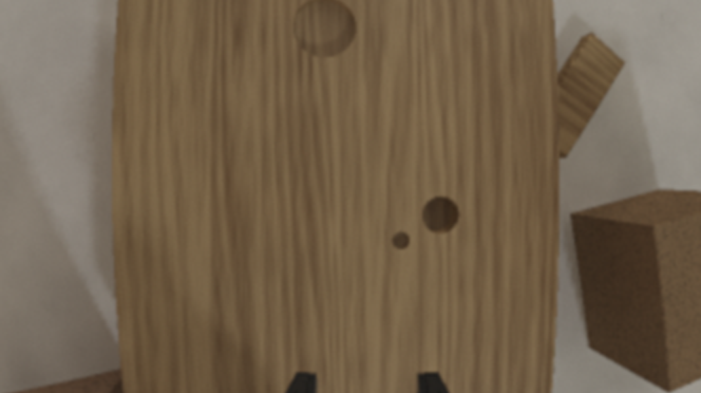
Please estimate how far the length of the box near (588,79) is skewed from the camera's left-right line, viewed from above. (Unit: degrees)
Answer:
53°
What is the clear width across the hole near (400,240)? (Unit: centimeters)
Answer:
0.8 cm
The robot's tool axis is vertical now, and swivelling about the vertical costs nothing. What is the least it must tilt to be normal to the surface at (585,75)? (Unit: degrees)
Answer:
0°
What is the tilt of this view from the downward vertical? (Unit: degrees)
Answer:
6°
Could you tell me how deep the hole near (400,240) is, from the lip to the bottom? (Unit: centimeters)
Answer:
0.5 cm
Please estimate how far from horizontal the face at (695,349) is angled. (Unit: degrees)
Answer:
0°
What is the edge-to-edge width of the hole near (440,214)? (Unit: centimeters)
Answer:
1.7 cm
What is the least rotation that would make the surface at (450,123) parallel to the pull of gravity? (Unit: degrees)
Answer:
90°
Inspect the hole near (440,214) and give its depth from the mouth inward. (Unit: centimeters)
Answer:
1.2 cm
